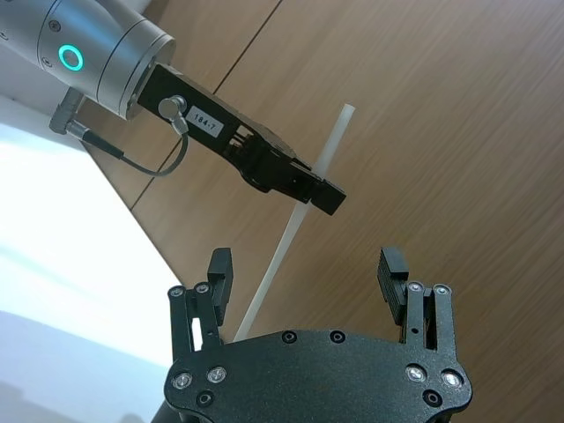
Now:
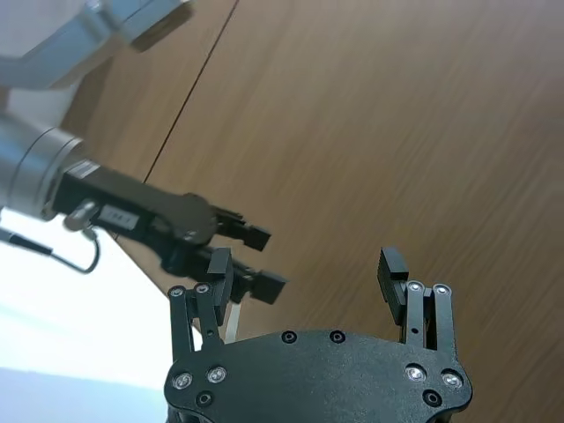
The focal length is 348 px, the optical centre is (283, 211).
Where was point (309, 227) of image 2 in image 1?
[327, 227]
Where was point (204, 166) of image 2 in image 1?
hidden
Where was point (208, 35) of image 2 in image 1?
[251, 24]
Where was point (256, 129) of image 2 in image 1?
[287, 123]
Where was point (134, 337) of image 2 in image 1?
[142, 307]
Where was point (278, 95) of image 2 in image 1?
[314, 92]
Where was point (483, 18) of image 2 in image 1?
[536, 42]
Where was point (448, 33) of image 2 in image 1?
[497, 52]
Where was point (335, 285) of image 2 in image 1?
[345, 287]
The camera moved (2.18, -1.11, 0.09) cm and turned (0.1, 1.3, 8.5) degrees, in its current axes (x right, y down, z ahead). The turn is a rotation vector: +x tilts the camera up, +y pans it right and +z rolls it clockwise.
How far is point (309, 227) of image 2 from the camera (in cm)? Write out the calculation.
Match in image 1: (327, 227)
Lens distortion: small
With the camera's turn undone = (327, 227) rotated by (-0.1, -1.3, -8.5) degrees = (321, 221)
Shift in x = 321 - 309 = 12 px
Pixels from centre = 321 - 283 = 38 px
Depth = (focal length · move right - pixels from centre · move ahead) / shift = (348 · 2.18 - 38 · 0.09) / 12 = (758.64 - 3.42) / 12 = 755.22 / 12 = 62.9 cm
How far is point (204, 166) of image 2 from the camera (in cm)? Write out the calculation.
Match in image 1: hidden, so can't triangulate
Depth by eye ≈ 86.0 cm
